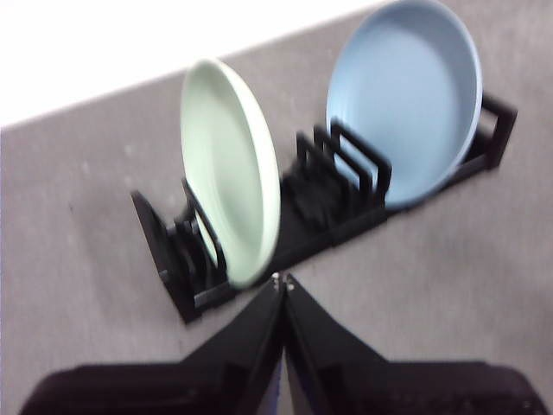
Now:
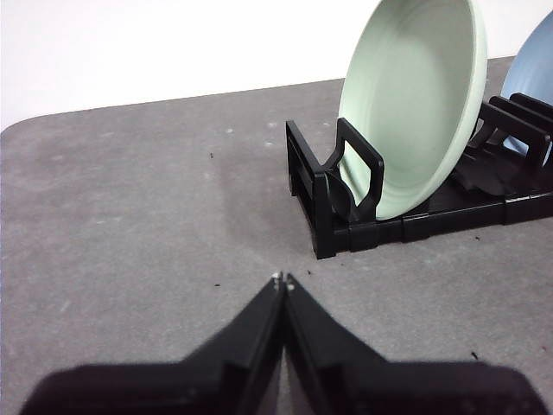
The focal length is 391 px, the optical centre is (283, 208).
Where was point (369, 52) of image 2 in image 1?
[192, 113]
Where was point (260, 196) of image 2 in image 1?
[127, 256]
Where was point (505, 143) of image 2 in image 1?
[334, 161]
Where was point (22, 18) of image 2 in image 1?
out of view
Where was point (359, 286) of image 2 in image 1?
hidden
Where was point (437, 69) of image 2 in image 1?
[246, 154]
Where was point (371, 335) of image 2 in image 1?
hidden
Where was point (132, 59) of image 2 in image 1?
out of view
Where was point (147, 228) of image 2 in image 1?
[21, 324]
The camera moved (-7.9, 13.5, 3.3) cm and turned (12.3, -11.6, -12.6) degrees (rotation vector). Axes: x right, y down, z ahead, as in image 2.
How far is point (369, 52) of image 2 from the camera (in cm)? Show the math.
Same point in image 1: (192, 113)
Lens distortion: small
With the camera's turn undone = (192, 113) rotated by (-12.3, 11.6, 12.6) degrees = (287, 191)
Shift in y = 191 - 52 = 139 px
Pixels from centre = 191 - 208 = -17 px
Depth = (focal length * move down - pixels from centre * move ahead) / shift = (391 * 13.5 - (-17) * 3.3) / 139 = (5278.5 - (-56.1)) / 139 = 5334.6 / 139 = 38.4 cm
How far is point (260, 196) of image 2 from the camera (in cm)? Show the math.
Same point in image 1: (127, 256)
Lens distortion: small
With the camera's turn undone = (127, 256) rotated by (-12.3, 11.6, 12.6) degrees = (193, 312)
Shift in y = 312 - 196 = 116 px
Pixels from centre = 312 - 208 = 104 px
Depth = (focal length * move down - pixels from centre * move ahead) / shift = (391 * 13.5 - 104 * 3.3) / 116 = (5278.5 - 343.2) / 116 = 4935.3 / 116 = 42.5 cm
